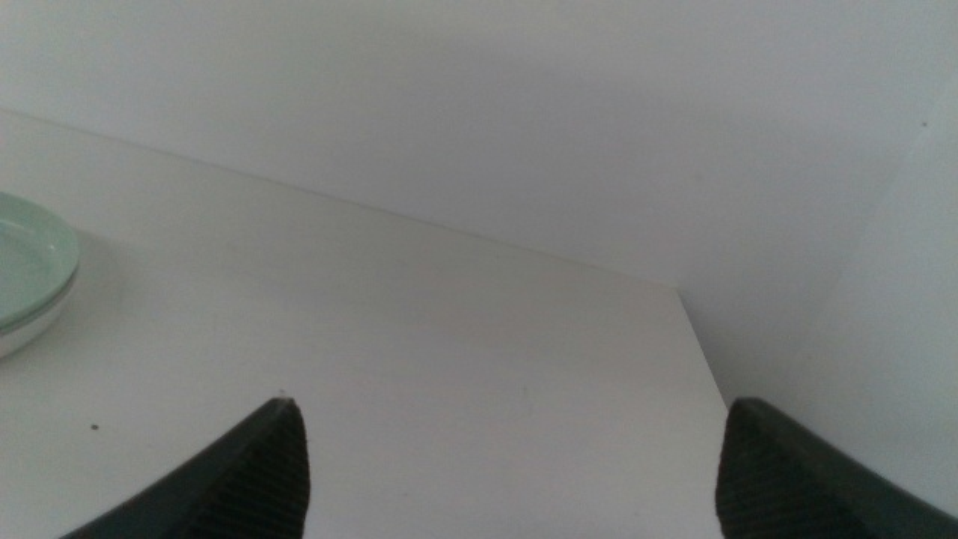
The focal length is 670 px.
From the end effector fingertips to the mint green bowl at [38, 238] it is 16.8 inches.
